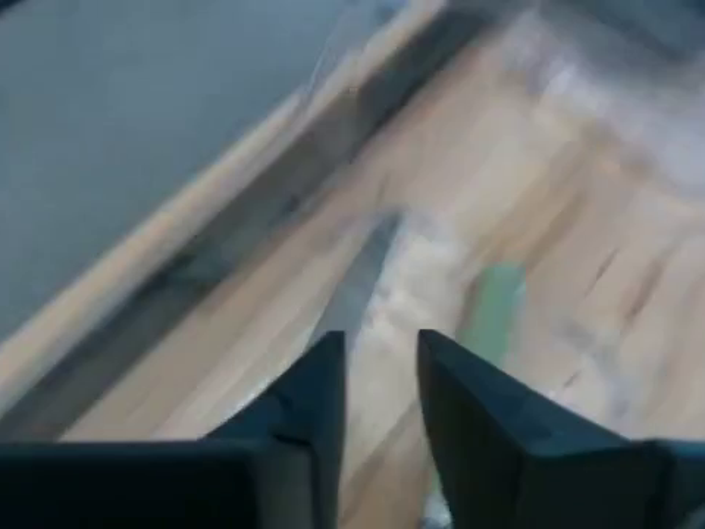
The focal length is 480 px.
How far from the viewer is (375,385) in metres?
0.198

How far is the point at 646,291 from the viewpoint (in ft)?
0.736

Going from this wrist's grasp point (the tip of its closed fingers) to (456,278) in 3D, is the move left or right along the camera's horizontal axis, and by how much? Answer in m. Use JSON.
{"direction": "right", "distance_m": 0.040}

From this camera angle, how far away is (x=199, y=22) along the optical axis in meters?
1.028

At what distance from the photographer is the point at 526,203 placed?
237 millimetres

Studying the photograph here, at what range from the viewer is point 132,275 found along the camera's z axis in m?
0.201

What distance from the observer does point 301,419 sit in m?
0.064

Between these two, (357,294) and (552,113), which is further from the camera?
(552,113)

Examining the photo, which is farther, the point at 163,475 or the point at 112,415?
the point at 112,415

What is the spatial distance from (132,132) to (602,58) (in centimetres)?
89.8

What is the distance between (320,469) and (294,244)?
164mm

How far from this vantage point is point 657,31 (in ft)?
0.946

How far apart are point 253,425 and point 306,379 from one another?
0.053 ft

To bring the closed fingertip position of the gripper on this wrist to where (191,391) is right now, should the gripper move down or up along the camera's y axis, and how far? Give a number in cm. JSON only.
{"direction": "down", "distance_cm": 3.1}

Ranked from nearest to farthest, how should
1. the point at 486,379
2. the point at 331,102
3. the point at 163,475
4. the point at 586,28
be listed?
1. the point at 163,475
2. the point at 486,379
3. the point at 331,102
4. the point at 586,28

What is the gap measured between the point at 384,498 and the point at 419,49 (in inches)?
8.86

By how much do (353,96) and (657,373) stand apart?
7.52 inches

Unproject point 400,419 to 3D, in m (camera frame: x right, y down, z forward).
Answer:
(0.019, 0.063, 0.193)

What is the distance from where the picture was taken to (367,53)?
25.1cm

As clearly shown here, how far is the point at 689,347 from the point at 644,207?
7.1 centimetres

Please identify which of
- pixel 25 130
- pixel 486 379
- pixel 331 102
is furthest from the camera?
pixel 25 130

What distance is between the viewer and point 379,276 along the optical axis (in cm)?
21.6

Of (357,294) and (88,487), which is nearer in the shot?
(88,487)

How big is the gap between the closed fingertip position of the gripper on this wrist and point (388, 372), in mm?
94

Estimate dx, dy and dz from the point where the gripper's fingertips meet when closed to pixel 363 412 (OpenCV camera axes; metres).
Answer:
(-0.003, 0.040, 0.084)

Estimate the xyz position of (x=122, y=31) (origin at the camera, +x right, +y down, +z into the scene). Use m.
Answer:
(-0.499, -0.505, 1.018)

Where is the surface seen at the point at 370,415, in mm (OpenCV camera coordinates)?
(7, 61, 193)
